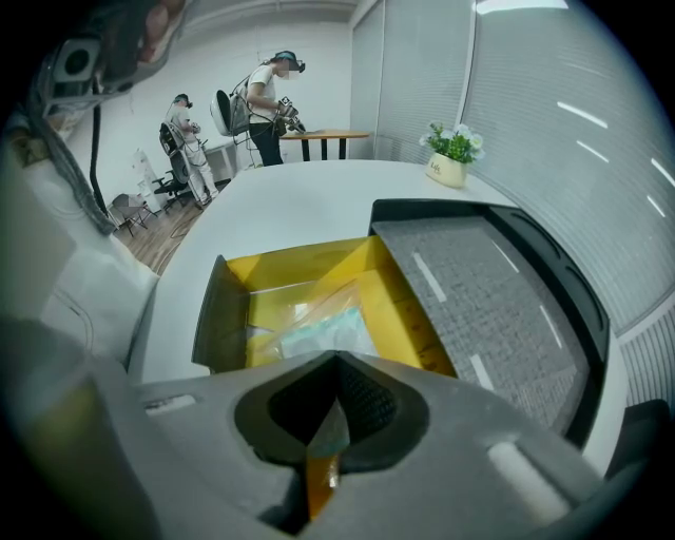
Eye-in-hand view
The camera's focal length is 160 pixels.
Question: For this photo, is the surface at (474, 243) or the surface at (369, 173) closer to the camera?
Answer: The surface at (474, 243)

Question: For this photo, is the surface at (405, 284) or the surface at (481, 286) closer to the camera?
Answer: The surface at (481, 286)

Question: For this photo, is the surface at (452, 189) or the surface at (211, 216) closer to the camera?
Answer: The surface at (211, 216)

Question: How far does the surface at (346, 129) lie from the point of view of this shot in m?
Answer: Approximately 2.140m

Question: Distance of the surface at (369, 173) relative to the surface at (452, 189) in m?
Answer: Approximately 0.251m

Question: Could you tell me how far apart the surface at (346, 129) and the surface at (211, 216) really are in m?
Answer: Approximately 2.988m

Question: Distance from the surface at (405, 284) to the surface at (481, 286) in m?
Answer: Approximately 0.075m

